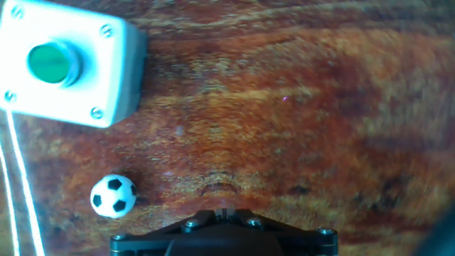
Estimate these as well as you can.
Prompt: If this picture were rotated 90 degrees clockwise, which of the green button at pixel (50, 63) or the soccer ball would be further left? Return JSON.
Response: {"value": "the soccer ball"}

Prompt: Sorting the image centre and the soccer ball by x ascending, which comes first, the centre or the object? Return JSON.
Response: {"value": "the object"}

